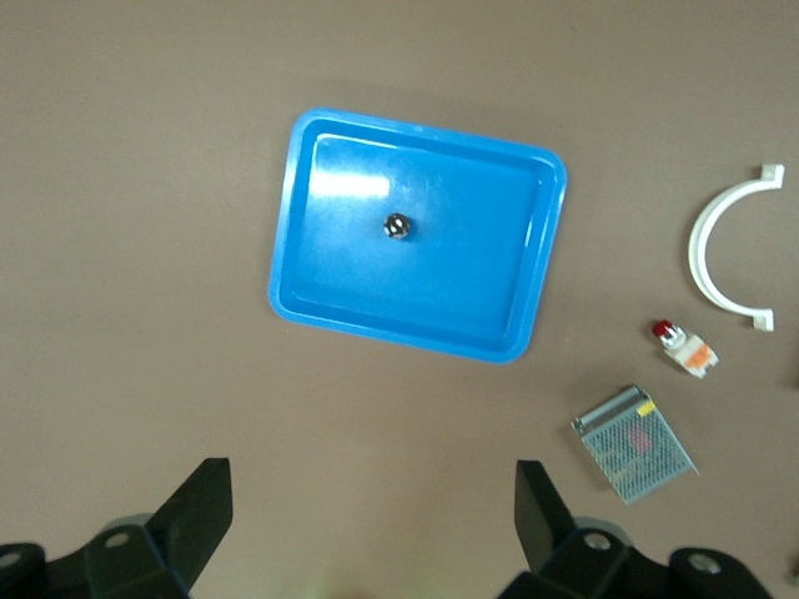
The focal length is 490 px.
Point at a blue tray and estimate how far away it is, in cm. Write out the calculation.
Location: (498, 336)
Edges: (280, 209), (547, 261)
Size in the image = √((547 - 280)² + (261 - 209)²) = 272 px
Actual size ≈ 33.3 cm
Depth = focal length · actual size / size in the image = 490 · 33.3 / 272 = 60.0 cm
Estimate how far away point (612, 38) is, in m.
0.567
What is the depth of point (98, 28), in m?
0.597
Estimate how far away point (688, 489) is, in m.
0.653
